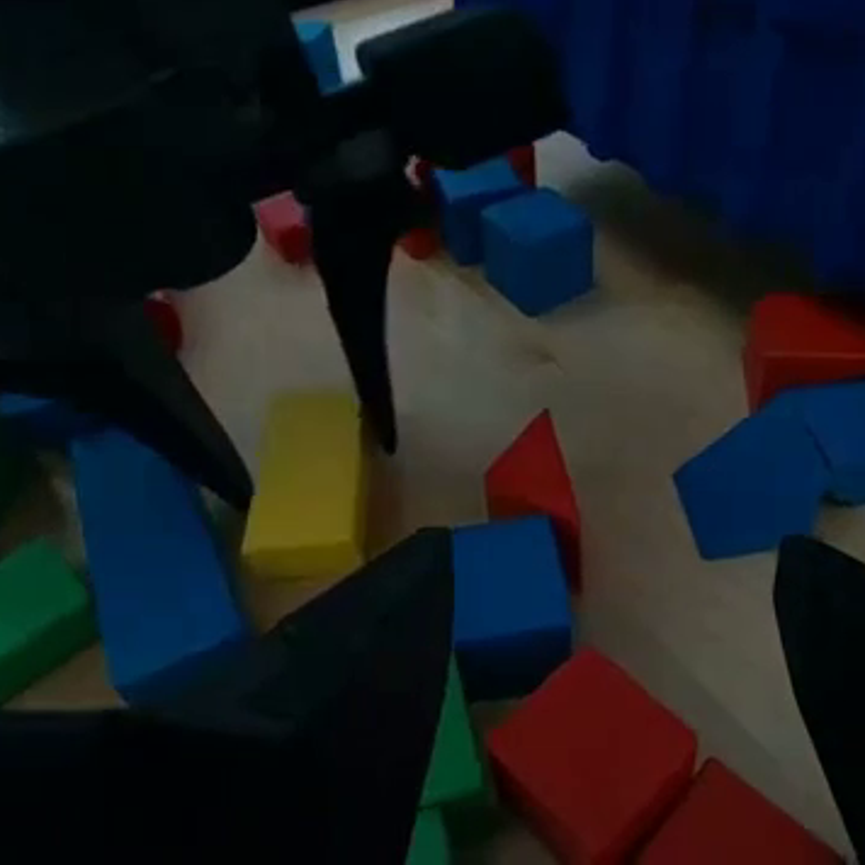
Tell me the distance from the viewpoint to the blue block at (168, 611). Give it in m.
0.189 metres

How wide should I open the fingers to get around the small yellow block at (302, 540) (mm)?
30 millimetres

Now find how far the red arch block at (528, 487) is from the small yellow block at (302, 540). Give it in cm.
6.0 centimetres

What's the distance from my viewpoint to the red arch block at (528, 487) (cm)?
19.2 centimetres

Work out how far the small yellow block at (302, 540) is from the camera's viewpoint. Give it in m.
0.202 metres

